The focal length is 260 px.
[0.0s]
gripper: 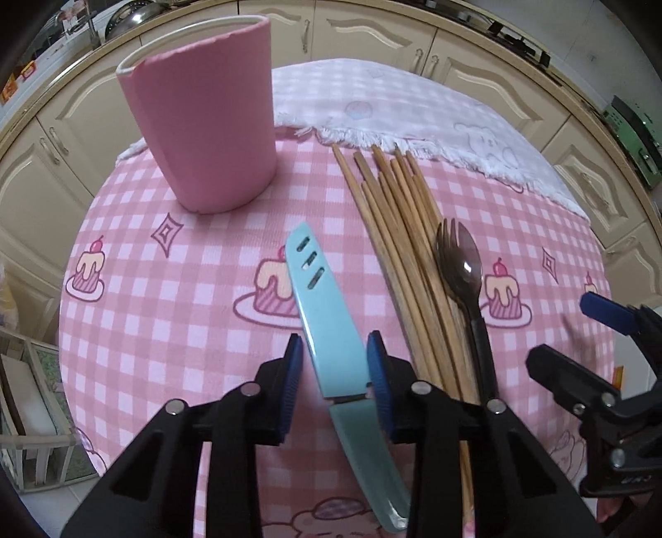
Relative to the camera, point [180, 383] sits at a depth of 11.0 centimetres.
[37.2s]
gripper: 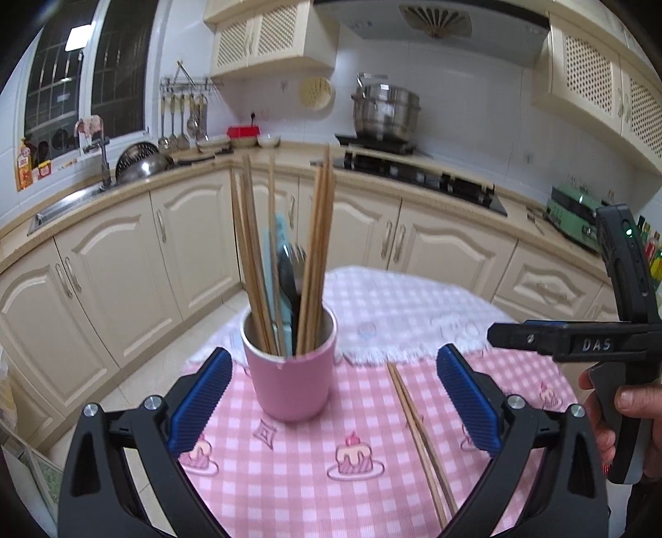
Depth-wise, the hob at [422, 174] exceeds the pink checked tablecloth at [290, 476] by 63.0 centimetres.
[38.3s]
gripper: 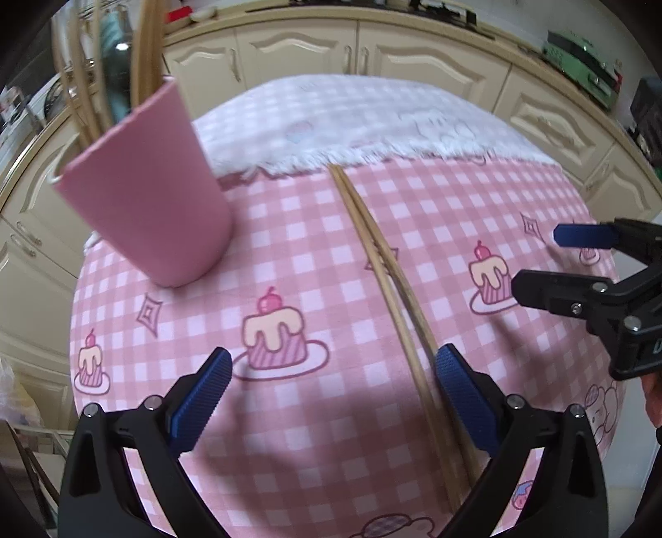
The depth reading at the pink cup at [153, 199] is 8.9 centimetres.
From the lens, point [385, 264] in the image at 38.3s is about 15.1 centimetres away.
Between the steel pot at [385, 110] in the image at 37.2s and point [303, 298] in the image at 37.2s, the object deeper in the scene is the steel pot at [385, 110] in the image at 37.2s.
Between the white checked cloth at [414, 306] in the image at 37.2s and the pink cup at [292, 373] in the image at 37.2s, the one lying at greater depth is the white checked cloth.
